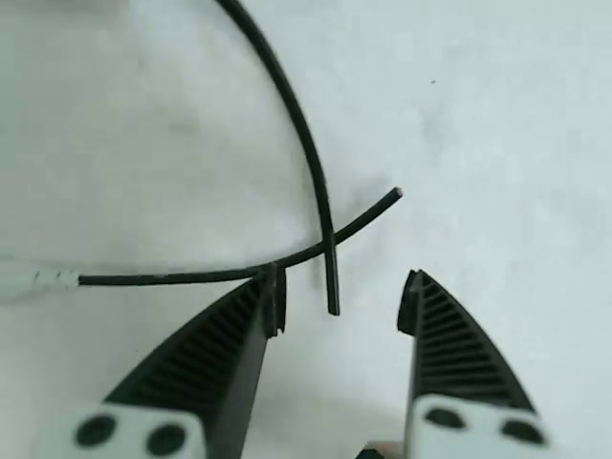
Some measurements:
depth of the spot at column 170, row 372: 0.090 m.
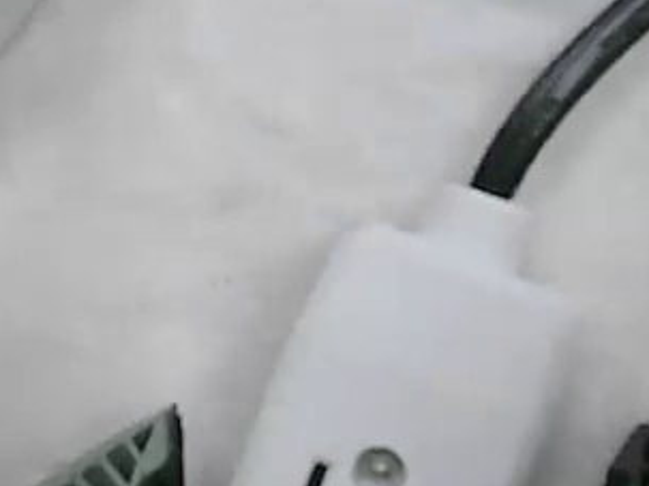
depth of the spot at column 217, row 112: 0.122 m.
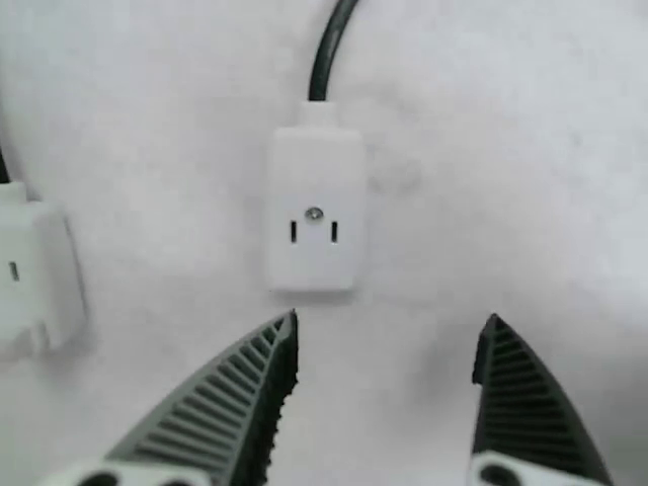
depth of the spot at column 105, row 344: 0.179 m.
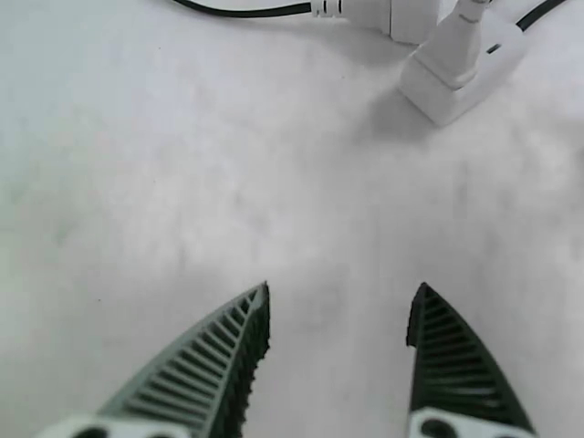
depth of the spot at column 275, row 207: 0.173 m.
